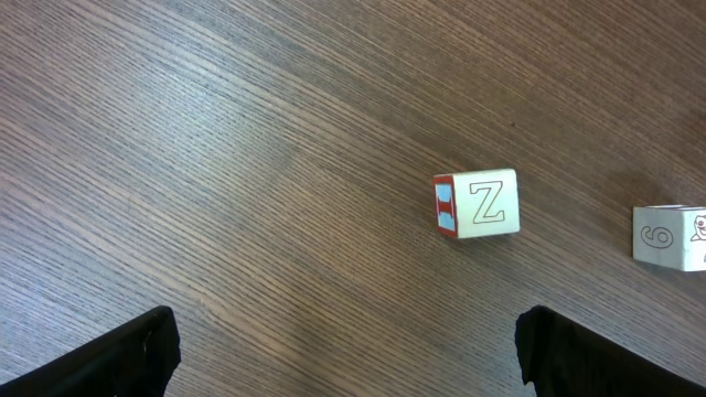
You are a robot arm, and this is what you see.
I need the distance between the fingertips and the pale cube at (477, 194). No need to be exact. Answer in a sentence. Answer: Measured at the fingertips, my distance to the pale cube at (477, 194) is 4 inches.
